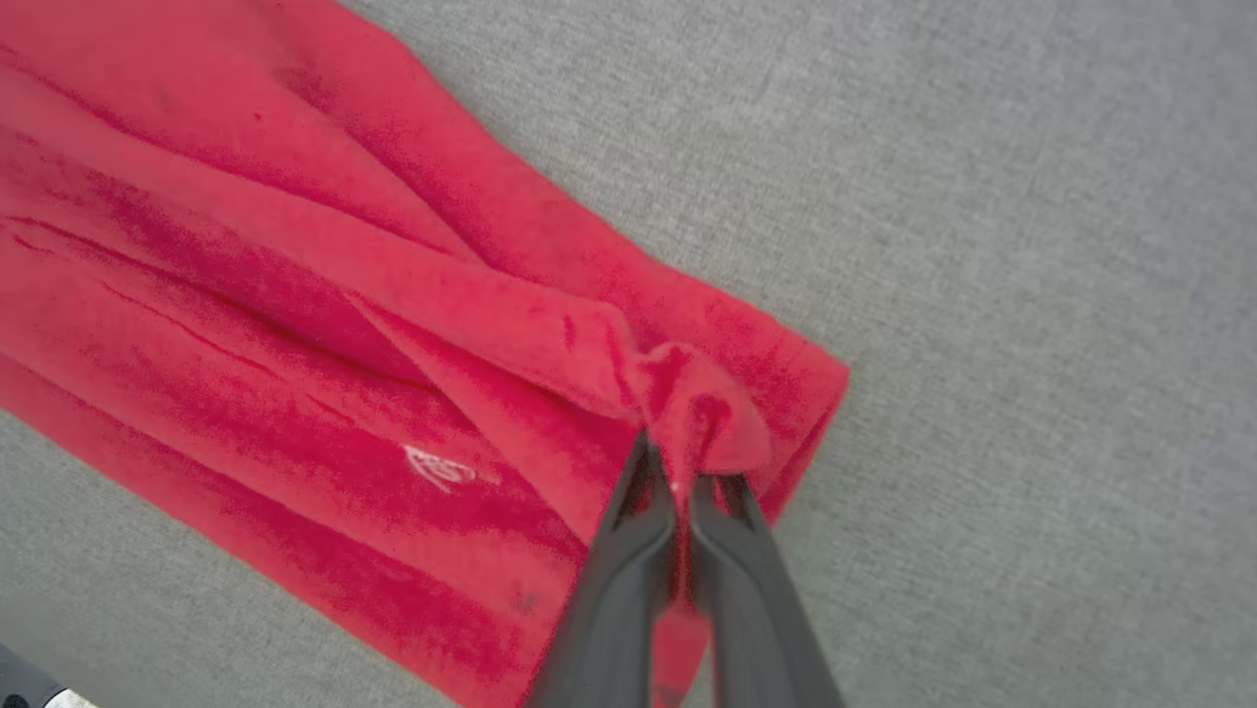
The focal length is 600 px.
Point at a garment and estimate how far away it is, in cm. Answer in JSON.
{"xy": [263, 327], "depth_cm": 16.0}
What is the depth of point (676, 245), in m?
0.159
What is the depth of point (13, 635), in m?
0.185
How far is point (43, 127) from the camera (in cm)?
15.8
